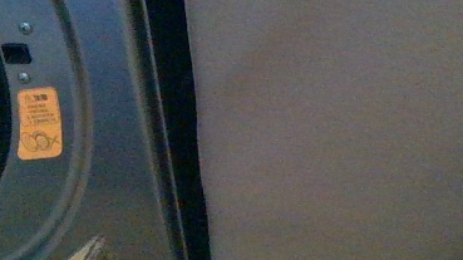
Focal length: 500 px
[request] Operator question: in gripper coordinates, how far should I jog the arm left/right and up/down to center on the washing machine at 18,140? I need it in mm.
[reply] left 204, down 131
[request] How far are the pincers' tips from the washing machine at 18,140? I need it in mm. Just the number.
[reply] 352
